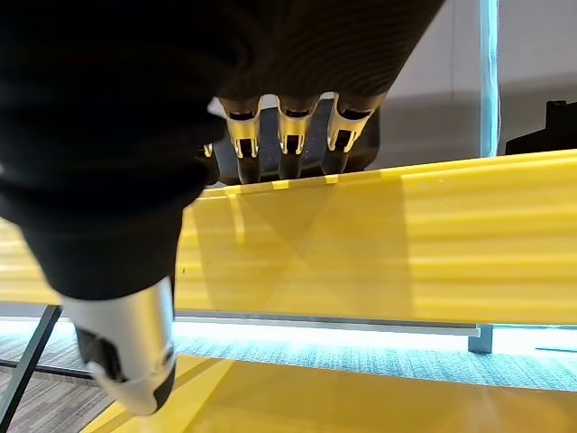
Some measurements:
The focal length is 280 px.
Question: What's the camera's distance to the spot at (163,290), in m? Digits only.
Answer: 0.070

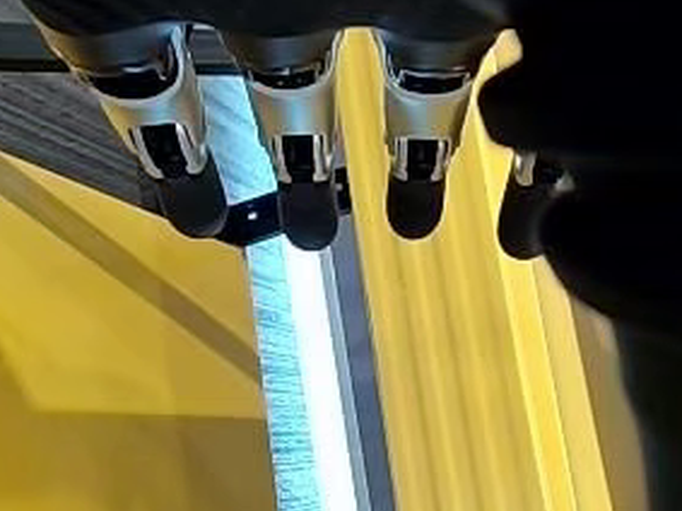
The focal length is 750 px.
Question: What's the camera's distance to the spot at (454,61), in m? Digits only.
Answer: 0.132

